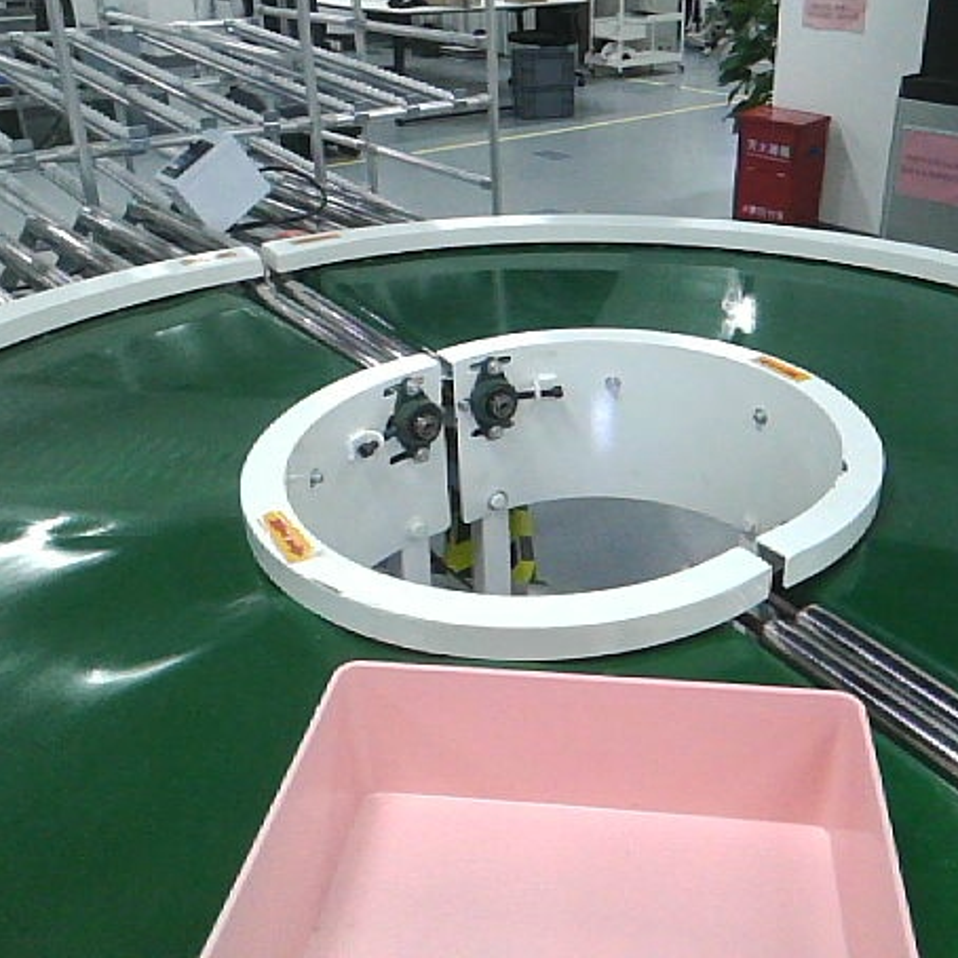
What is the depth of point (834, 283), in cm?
167.8
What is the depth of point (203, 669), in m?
0.802
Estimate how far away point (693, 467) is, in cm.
133.2
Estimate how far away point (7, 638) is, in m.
0.837
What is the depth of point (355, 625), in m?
0.824
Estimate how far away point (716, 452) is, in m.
1.307
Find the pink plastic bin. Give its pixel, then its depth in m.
(408, 786), 0.679 m
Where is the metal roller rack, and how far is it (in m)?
(83, 112), 2.193 m
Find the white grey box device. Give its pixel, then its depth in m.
(216, 176), 2.008 m
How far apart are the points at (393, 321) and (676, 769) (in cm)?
96.9
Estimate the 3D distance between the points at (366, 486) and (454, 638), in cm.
44.7
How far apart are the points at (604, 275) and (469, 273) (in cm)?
23.5
